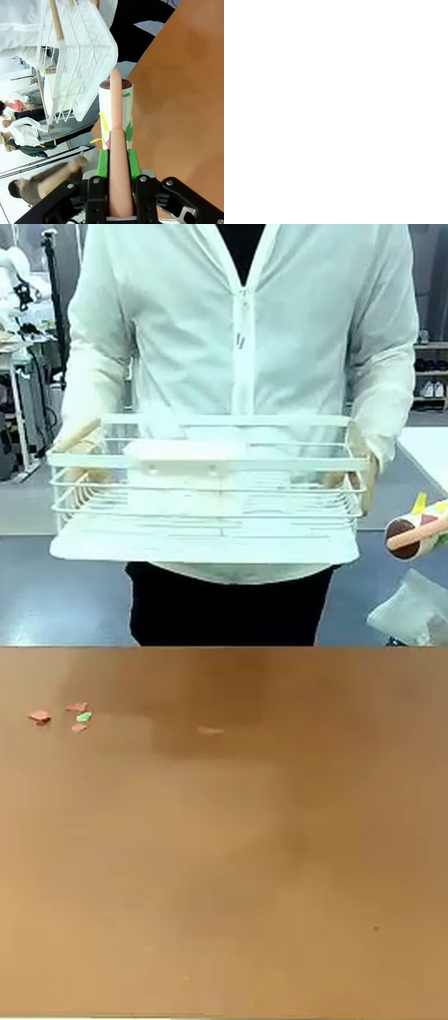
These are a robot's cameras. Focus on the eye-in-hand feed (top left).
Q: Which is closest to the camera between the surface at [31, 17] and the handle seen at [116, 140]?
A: the handle seen at [116, 140]
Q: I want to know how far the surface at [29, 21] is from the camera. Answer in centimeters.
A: approximately 48 centimeters
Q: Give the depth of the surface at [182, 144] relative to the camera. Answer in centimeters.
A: approximately 49 centimeters
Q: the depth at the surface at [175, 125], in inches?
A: approximately 20 inches
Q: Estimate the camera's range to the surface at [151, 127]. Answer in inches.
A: approximately 24 inches
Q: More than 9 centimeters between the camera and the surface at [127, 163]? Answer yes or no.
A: yes
